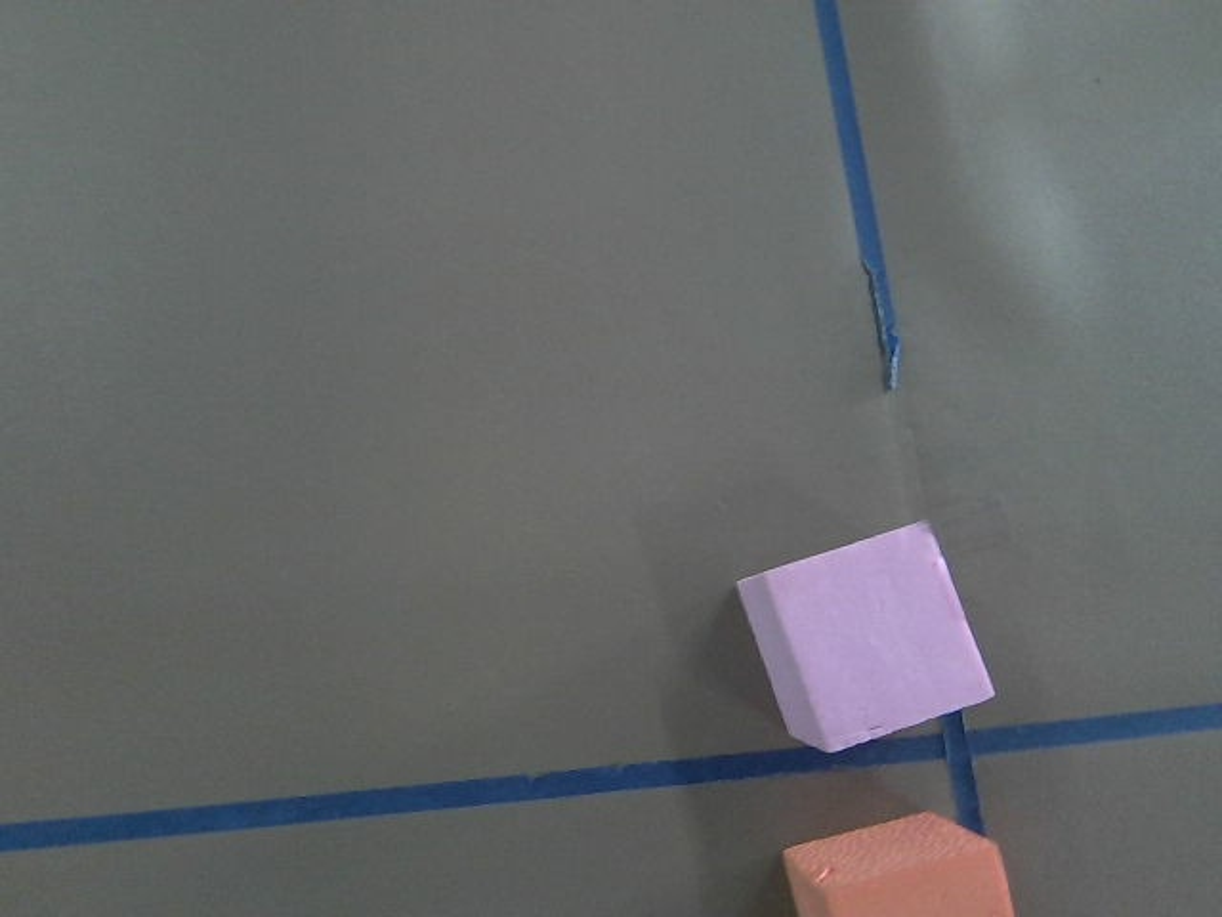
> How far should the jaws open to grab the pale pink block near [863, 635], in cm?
About 7.0 cm, judging by the image.
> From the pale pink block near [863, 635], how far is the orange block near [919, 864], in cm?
About 7.6 cm.
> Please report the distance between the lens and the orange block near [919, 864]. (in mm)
It's 291 mm away.
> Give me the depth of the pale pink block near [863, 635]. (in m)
I'd estimate 0.298 m.
